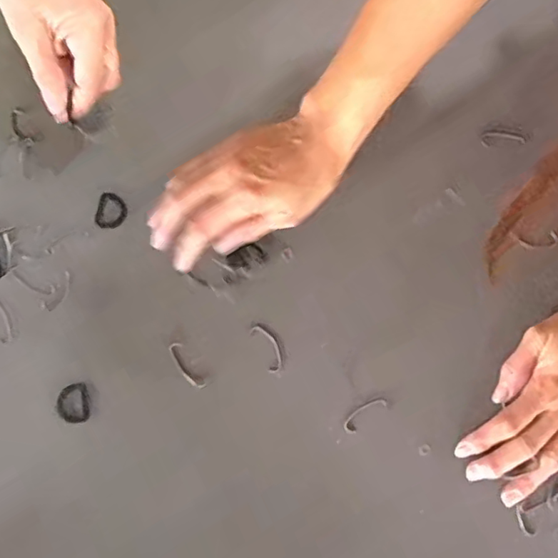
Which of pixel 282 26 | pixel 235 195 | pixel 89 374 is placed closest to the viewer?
pixel 235 195

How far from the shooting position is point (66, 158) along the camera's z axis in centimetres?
46.3

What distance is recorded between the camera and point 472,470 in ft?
1.33

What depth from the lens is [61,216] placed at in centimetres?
45.4

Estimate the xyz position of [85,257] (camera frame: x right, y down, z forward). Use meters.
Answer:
(-0.155, -0.017, 0.448)

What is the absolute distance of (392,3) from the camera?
333 millimetres

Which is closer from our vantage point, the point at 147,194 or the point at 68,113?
the point at 68,113

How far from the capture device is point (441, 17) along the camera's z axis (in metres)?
0.34

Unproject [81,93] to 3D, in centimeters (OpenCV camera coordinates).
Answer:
(-14.2, -13.3, 40.1)

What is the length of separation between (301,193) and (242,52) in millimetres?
183

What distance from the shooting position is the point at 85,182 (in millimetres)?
456

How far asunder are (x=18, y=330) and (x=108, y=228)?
0.11 metres

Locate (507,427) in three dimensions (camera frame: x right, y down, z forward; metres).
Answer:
(0.164, 0.106, 0.400)

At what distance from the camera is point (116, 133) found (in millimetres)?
465

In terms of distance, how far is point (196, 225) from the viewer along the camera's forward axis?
0.38 m

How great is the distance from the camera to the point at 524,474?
0.40 meters

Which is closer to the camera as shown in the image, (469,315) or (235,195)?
(235,195)

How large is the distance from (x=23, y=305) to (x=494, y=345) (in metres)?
0.37

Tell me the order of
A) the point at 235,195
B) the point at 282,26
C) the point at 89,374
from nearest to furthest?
the point at 235,195 → the point at 89,374 → the point at 282,26

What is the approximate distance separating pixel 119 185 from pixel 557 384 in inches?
14.33

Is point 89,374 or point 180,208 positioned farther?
point 89,374

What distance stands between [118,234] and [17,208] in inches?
3.40

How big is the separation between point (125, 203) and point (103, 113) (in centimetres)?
8.0
